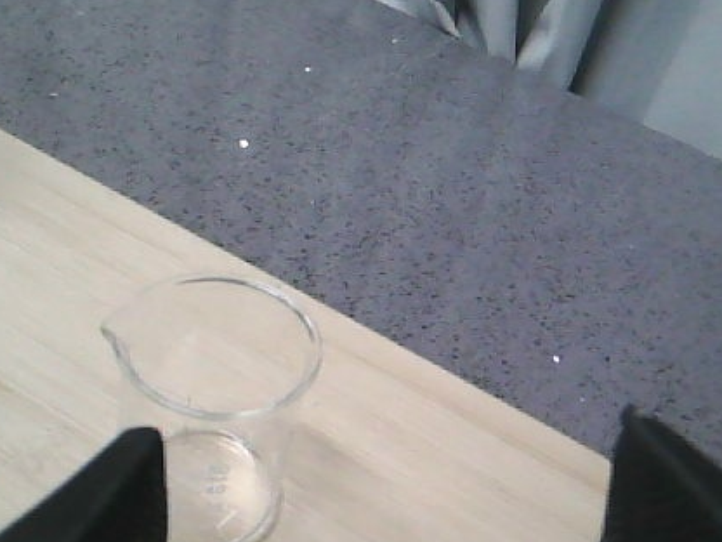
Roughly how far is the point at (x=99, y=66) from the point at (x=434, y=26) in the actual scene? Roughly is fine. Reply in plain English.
Measured in 3D, the distance from the point at (x=99, y=66) to the point at (x=434, y=26) is 25cm.
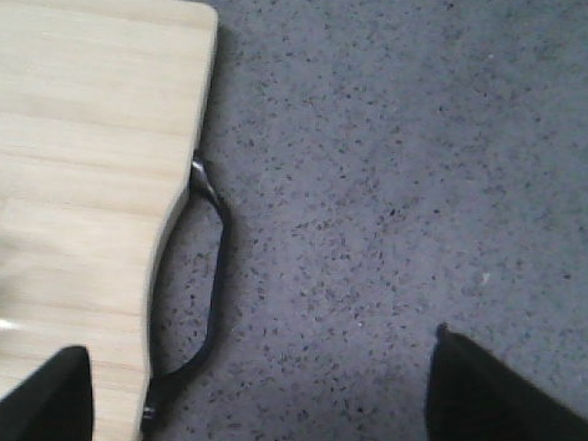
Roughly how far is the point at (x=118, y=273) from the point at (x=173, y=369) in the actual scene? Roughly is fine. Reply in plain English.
Measured in 3D, the distance from the point at (x=118, y=273) to the point at (x=173, y=369) is 4cm.
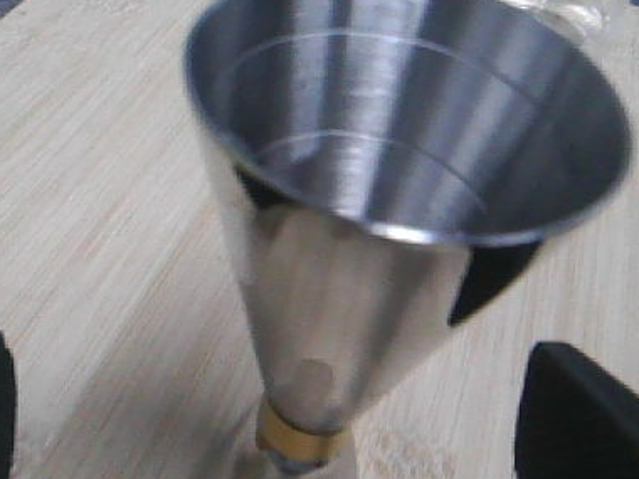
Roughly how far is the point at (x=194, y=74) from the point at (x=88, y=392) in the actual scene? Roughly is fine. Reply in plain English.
Measured in 3D, the distance from the point at (x=194, y=74) to the point at (x=88, y=392) is 12cm.
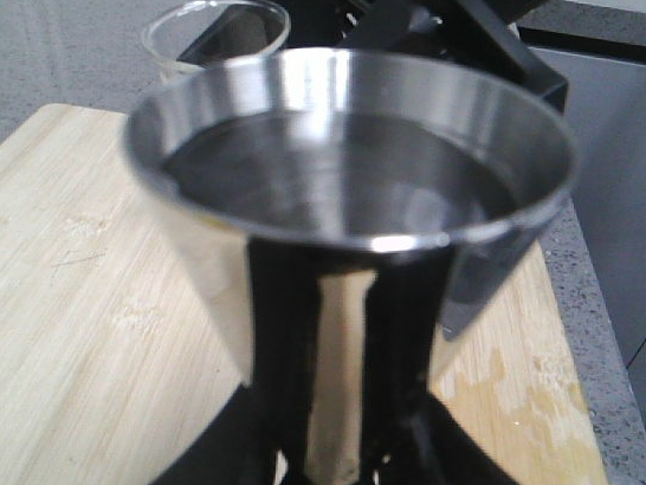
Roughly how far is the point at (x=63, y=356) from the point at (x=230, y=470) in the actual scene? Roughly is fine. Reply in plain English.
Measured in 3D, the distance from the point at (x=63, y=356) to the point at (x=230, y=470) is 16cm.
